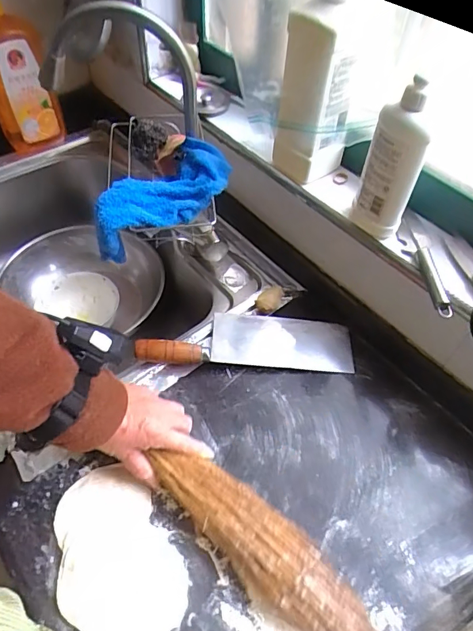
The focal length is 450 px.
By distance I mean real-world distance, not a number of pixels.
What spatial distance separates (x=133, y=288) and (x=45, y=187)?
0.924 ft

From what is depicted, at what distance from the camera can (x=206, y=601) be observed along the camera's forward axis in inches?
18.45

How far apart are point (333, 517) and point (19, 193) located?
0.85 meters

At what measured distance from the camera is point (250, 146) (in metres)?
0.73

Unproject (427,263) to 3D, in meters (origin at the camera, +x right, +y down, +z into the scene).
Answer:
(0.230, -0.063, 0.543)

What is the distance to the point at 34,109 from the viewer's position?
34.84 inches

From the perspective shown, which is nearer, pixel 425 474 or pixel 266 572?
pixel 266 572

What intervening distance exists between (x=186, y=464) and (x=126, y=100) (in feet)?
2.64

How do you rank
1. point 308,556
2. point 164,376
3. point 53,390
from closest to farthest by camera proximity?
point 53,390, point 308,556, point 164,376

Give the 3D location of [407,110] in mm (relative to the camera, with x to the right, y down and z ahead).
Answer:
(182, -219, 480)

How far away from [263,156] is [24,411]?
1.636ft

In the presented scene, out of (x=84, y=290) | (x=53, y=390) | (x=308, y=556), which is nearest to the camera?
(x=53, y=390)

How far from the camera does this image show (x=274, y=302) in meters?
0.68

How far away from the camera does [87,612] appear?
0.45 meters

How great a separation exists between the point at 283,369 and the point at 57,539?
1.129ft

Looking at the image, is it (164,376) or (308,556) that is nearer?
(308,556)

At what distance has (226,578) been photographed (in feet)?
1.57

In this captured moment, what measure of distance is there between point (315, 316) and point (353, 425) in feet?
0.60

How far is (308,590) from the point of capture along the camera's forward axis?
17.17 inches

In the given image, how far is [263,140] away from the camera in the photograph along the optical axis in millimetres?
704

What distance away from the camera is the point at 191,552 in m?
0.49

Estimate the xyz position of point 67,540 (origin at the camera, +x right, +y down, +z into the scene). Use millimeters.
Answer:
(-184, 244, 489)
